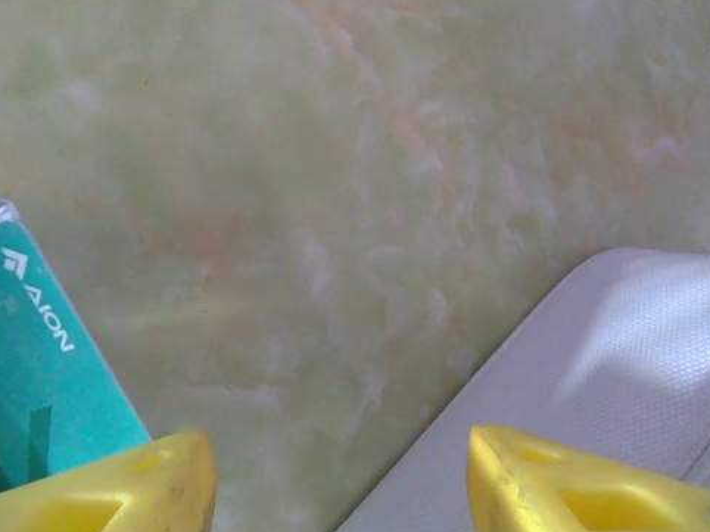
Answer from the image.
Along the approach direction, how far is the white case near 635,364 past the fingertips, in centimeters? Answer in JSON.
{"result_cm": 5.7}

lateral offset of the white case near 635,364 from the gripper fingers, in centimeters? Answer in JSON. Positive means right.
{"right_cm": 8.2}

